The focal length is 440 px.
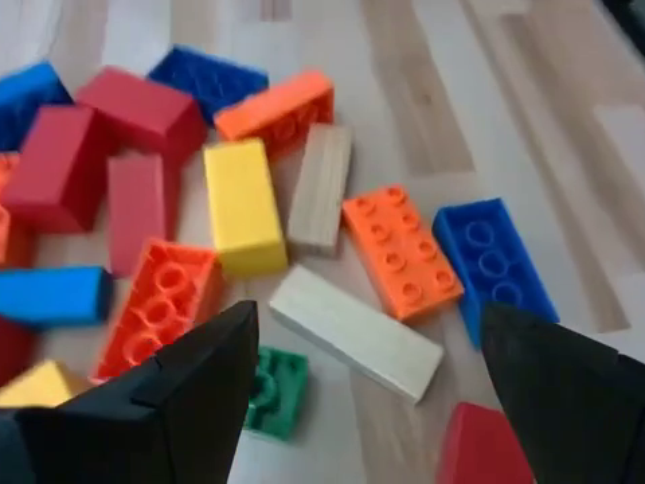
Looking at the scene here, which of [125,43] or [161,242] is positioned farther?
[125,43]

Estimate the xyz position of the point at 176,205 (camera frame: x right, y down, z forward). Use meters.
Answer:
(-0.077, -0.020, 0.231)

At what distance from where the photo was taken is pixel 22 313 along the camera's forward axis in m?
0.187

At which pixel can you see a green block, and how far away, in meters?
[273,385], 0.166 meters

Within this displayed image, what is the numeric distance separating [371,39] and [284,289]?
0.660 feet

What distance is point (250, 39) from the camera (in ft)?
0.989

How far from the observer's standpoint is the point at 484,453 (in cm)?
15.5

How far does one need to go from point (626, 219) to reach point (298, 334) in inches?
7.23

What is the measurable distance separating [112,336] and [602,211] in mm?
248

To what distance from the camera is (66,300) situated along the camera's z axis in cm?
19.1

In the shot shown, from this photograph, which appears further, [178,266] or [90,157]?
[90,157]

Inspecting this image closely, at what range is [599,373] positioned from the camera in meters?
0.066

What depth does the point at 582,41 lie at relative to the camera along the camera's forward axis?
0.302 m

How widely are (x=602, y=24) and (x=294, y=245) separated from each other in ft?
0.940

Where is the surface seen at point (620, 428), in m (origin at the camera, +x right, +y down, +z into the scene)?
(0.043, 0.027, 0.061)

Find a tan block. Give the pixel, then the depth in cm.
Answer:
[352, 331], 18.4 cm

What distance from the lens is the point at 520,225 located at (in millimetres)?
227

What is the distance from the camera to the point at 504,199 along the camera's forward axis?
235mm

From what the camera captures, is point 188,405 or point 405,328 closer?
point 188,405
